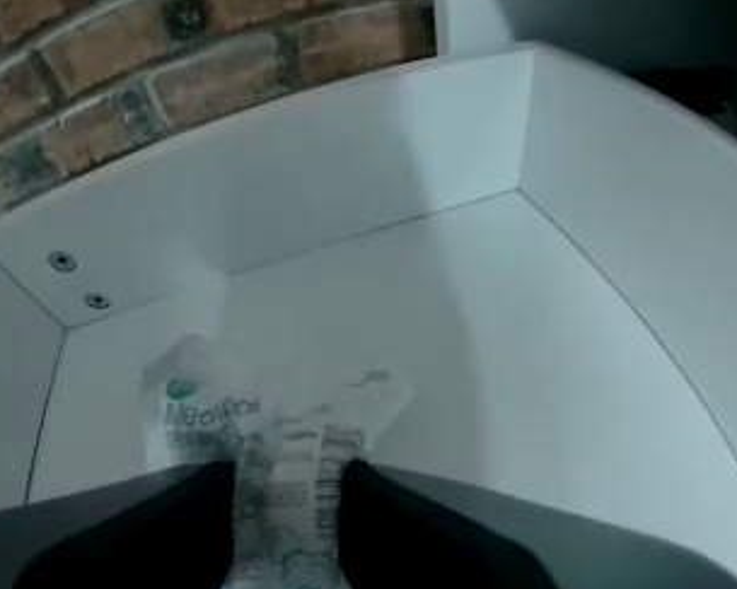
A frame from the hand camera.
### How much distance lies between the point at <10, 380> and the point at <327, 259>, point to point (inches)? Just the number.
7.0

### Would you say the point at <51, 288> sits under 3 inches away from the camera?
No

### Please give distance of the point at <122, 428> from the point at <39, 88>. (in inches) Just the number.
10.5

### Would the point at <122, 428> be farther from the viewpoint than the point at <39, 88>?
No

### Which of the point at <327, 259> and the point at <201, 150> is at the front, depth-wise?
point at <201, 150>

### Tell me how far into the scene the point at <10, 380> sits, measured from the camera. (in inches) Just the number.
5.0

